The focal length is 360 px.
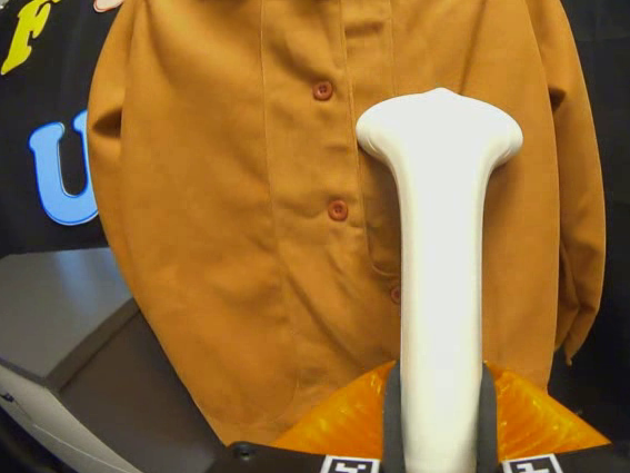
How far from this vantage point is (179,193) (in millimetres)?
282

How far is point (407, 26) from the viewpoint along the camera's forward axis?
0.780ft

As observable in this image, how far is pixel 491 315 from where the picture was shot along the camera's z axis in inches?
10.97

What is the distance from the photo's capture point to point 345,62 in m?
0.252

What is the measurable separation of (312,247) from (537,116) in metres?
0.225

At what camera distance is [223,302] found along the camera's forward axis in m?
0.295

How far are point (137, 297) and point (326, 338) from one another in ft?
0.576

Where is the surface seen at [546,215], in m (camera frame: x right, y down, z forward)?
(0.196, -0.020, 0.266)

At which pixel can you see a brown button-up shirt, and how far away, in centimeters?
(247, 167), 28.0 centimeters

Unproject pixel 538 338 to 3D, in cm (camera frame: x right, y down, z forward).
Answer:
(19.6, 11.4, 27.7)

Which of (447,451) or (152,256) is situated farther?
(152,256)

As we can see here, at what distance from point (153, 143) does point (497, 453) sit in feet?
1.028

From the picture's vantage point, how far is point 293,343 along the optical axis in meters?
0.302

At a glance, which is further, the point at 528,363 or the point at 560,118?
the point at 528,363

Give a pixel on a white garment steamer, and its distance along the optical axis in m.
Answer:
[441, 245], 0.126 m

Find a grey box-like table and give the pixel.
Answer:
(36, 324)

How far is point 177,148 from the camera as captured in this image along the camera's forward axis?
0.911 ft

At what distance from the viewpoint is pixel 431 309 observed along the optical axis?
119mm

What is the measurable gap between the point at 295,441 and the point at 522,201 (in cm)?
27.2

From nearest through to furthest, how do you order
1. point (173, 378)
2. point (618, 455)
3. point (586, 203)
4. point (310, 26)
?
point (618, 455)
point (310, 26)
point (586, 203)
point (173, 378)
